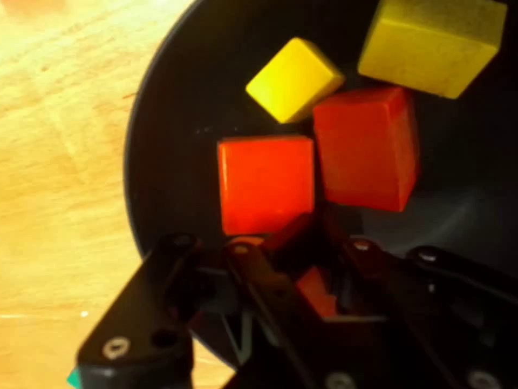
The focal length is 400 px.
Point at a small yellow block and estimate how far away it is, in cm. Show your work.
Position in the image: (291, 80)
Opposite edges: (267, 111), (323, 54)
Apparent size = sqrt((323 - 267)^2 + (111 - 54)^2) = 80 px
Physical size ≈ 2.7 cm
Distance = focal length * physical size / apparent size = 400 * 2.7 / 80 = 13.5 cm
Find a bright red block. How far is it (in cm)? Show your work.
Position in the image: (268, 187)
Opposite edges: (219, 187), (313, 183)
Apparent size = sqrt((313 - 219)^2 + (187 - 183)^2) = 94 px
Physical size ≈ 3.5 cm
Distance = focal length * physical size / apparent size = 400 * 3.5 / 94 = 14.9 cm
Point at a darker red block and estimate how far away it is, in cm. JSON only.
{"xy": [362, 151], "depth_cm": 14.2}
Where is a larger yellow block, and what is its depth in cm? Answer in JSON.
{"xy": [430, 51], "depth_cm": 12.4}
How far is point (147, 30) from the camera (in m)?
0.18
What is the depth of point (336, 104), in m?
0.14
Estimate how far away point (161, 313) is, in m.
0.10
